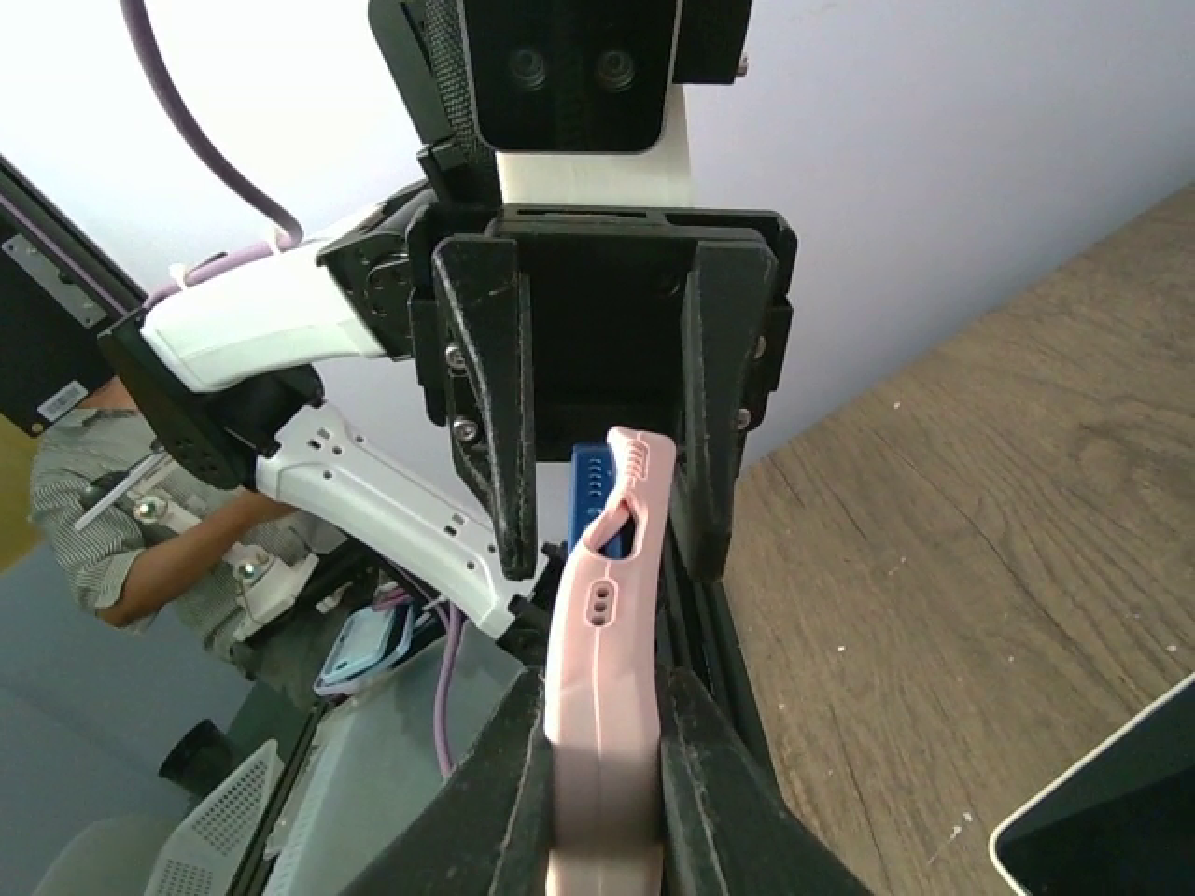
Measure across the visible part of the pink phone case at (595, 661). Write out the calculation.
Physical span ≈ 1.1 cm
Opposite edges: (548, 660), (652, 663)
Span in pixels = √((652 - 548)² + (663 - 660)²) = 104 px
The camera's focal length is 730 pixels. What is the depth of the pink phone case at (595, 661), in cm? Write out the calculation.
Distance = focal length × physical span / span in pixels = 730 × 1.1 / 104 = 7.7 cm
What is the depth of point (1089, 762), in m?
0.327
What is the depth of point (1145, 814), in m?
0.301
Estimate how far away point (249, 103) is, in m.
0.640
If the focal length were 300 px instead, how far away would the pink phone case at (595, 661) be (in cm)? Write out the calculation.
Distance = focal length × physical span / span in pixels = 300 × 1.1 / 104 = 3.2 cm
